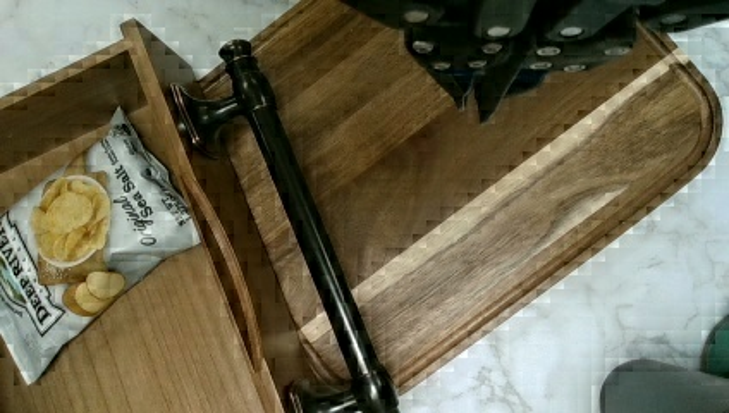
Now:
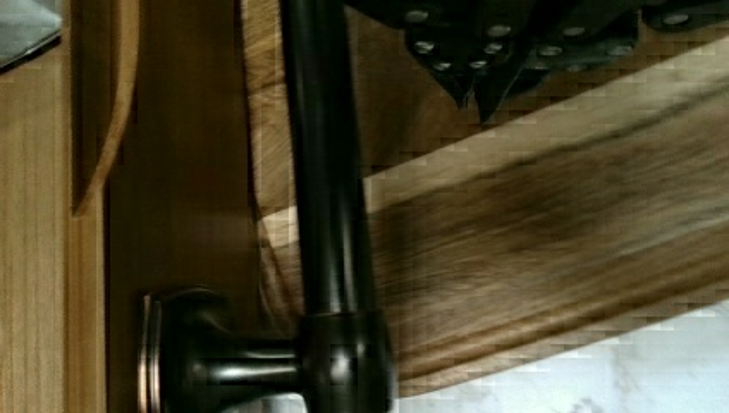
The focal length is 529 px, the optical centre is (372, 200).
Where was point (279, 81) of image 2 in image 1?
[288, 252]
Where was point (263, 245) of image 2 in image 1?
[304, 342]
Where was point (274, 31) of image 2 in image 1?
[275, 226]
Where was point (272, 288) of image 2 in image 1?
[316, 364]
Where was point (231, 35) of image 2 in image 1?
[256, 239]
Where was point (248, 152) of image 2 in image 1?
[281, 295]
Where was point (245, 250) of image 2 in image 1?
[300, 349]
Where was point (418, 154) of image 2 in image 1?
[371, 272]
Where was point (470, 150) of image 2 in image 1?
[396, 264]
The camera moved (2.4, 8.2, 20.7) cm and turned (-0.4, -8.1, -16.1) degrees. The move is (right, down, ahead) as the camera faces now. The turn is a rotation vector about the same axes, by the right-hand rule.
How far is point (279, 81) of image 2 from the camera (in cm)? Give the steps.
Same point in image 1: (288, 252)
Lens distortion: small
Corrected for the turn = (288, 252) rotated by (0.4, 8.1, 16.1) degrees = (352, 233)
Disparity in y = 233 - 81 = 152 px
Pixels from centre = 233 - 200 = 33 px
Depth = (focal length * move down - pixels from centre * move ahead) / disparity = (529 * 8.2 - 33 * 20.7) / 152 = (4337.8 - 683.1) / 152 = 3654.7 / 152 = 24.0 cm
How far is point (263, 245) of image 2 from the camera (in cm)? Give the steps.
Same point in image 1: (304, 342)
Lens distortion: small
Corrected for the turn = (304, 342) rotated by (0.4, 8.1, 16.1) degrees = (343, 323)
Disparity in x = 343 - 263 = 80 px
Pixels from centre = 343 - 372 = -29 px
Depth = (focal length * move right - pixels from centre * move ahead) / disparity = (529 * 2.4 - (-29) * 20.7) / 80 = (1269.6 - (-600.3)) / 80 = 1869.9 / 80 = 23.4 cm
